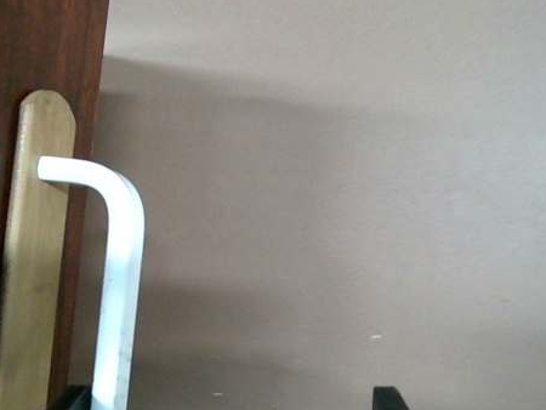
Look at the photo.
Along the viewing direction, how far away is the handle seen at 120,302? Roughly is fine. ~14 cm
Work out how far the spot at 238,263 is from the camera's viewpoint. Roughly is fine. ~28 cm
Between the spot at 52,380 and the spot at 112,95, which is nearer the lens? the spot at 52,380
